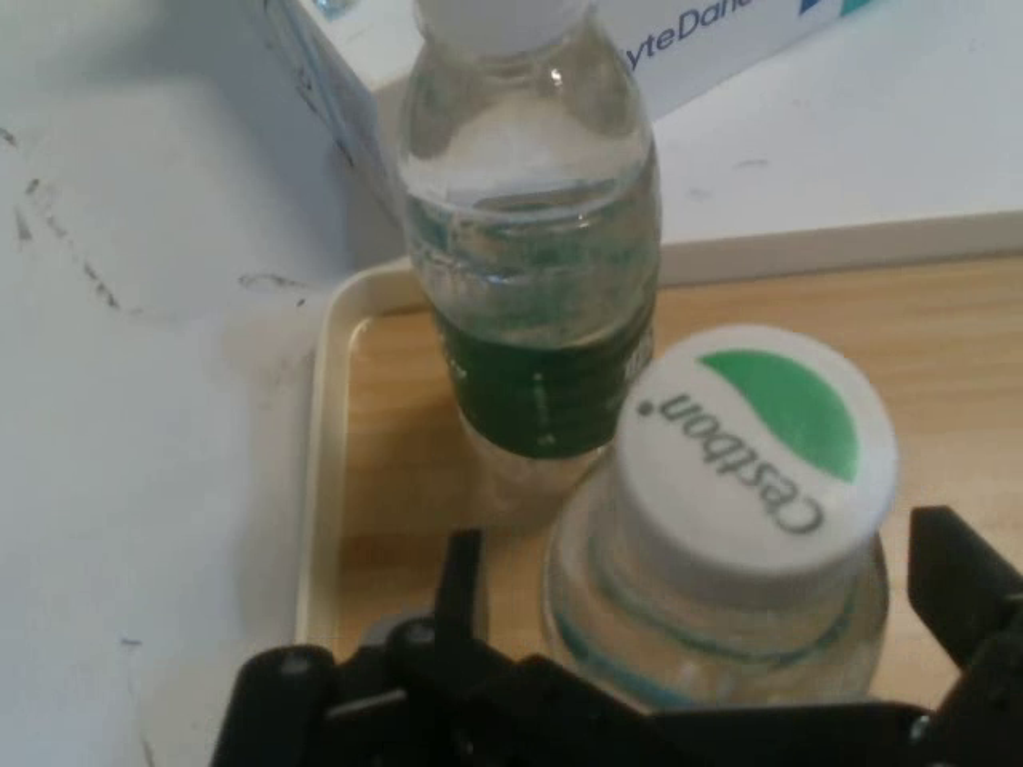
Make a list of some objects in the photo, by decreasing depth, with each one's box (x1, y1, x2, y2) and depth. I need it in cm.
1. wooden tray: [297, 257, 1023, 705]; 31.8 cm
2. white box: [264, 0, 870, 209]; 30.0 cm
3. clear plastic water bottle: [398, 0, 660, 516]; 18.9 cm

